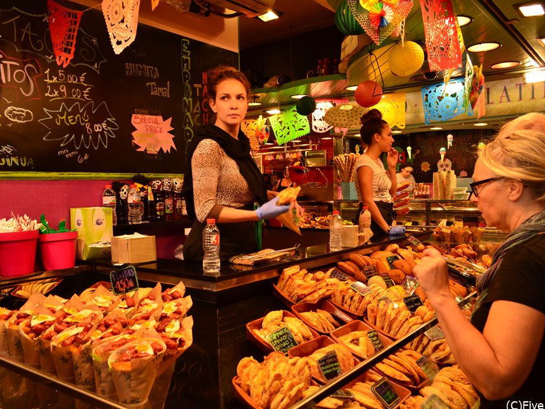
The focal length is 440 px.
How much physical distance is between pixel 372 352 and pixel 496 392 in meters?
0.64

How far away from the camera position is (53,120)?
3.78 metres

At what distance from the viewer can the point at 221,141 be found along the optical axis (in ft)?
8.65

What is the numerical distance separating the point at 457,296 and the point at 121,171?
3243mm

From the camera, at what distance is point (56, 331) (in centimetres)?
138

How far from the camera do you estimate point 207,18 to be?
5.14 metres

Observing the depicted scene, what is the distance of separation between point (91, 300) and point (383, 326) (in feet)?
4.16

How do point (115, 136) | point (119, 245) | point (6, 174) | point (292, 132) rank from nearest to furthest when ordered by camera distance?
point (119, 245) → point (6, 174) → point (115, 136) → point (292, 132)

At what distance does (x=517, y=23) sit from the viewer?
5554mm

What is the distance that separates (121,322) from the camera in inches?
56.1

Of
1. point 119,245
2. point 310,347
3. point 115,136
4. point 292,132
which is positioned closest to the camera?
point 310,347

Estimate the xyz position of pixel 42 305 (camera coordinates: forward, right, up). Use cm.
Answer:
(152, -79, -35)

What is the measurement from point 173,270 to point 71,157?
2.19 meters

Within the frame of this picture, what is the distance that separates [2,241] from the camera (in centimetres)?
308

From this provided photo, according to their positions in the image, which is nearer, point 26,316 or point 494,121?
point 26,316

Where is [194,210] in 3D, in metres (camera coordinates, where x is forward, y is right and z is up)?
(2.76, -0.49, -0.04)

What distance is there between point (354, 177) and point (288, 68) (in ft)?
21.5

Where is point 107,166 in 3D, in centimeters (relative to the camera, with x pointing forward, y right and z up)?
(419, -157, 36)

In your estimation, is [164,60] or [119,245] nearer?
[119,245]

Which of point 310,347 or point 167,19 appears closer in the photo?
point 310,347

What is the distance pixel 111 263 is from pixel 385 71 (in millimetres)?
6468

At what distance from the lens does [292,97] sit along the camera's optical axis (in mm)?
9855

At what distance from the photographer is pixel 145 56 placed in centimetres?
451
